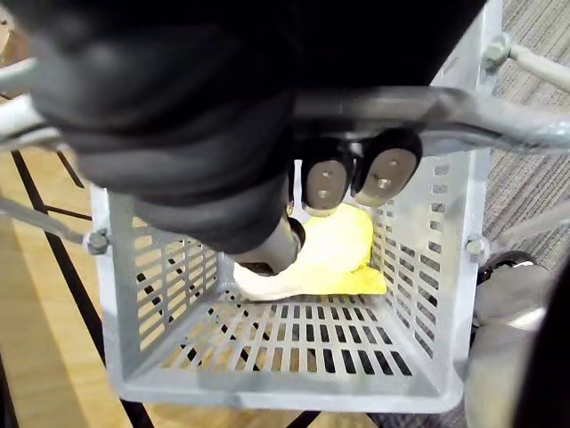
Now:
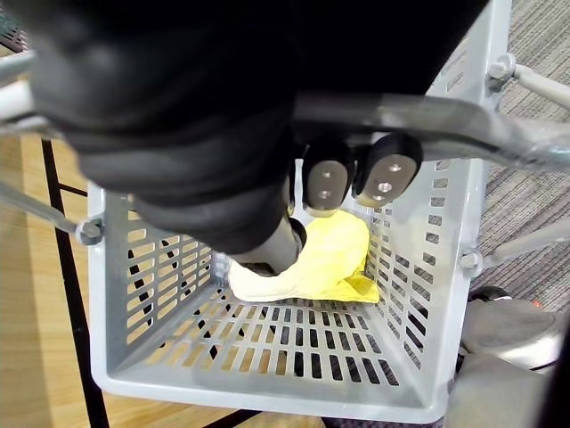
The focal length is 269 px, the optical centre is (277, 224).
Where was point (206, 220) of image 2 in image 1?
on the gripper
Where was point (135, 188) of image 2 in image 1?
on the gripper
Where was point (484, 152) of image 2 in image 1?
on the gripper
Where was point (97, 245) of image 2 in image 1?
moved
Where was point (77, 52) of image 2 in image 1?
on the gripper
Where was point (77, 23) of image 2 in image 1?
on the gripper
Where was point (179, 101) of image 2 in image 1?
on the gripper
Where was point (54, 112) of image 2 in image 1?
on the gripper
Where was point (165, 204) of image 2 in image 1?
on the gripper
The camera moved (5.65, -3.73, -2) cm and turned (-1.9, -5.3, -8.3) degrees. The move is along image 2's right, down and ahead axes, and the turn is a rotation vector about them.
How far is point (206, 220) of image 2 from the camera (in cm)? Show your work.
Same point in image 1: it moves with the camera, so can't triangulate
Depth by eye ~ 6.3 cm
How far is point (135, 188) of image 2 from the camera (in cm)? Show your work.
Same point in image 1: it moves with the camera, so can't triangulate
Depth by eye ~ 5.6 cm
